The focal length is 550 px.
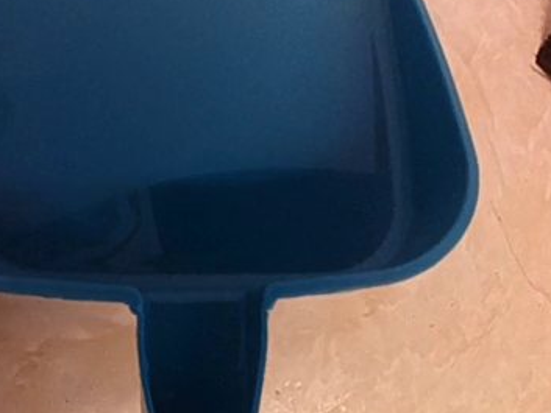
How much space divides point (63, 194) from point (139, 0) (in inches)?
2.04

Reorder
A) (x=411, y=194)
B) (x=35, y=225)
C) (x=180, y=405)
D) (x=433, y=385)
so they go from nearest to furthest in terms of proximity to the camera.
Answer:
(x=180, y=405) < (x=35, y=225) < (x=411, y=194) < (x=433, y=385)

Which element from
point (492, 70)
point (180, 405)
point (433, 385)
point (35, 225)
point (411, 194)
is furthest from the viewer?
point (492, 70)

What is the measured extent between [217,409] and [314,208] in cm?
5.5

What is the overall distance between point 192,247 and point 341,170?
3.8 cm

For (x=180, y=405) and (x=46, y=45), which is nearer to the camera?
(x=180, y=405)

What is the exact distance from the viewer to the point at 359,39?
137mm

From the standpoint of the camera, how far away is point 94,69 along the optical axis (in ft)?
0.383

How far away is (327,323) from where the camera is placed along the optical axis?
0.196 m

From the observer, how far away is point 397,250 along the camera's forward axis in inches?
4.60

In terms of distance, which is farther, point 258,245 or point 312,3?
point 312,3

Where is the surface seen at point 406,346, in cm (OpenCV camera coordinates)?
(5.4, 5.6, 21.4)

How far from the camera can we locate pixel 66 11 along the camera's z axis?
11.8 centimetres

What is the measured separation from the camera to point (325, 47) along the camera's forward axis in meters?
0.134

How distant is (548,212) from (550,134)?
4.3 centimetres

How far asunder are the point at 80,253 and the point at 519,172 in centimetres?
22.5

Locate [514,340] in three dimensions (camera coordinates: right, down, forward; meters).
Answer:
(0.118, 0.064, 0.249)

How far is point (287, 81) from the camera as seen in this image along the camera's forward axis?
129 mm

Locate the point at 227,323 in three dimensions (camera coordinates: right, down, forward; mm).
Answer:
(-7, 18, 82)

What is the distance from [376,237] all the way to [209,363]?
56 millimetres

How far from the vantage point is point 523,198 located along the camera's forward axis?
259 millimetres

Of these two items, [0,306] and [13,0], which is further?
[0,306]

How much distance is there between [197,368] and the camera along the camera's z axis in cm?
7.9
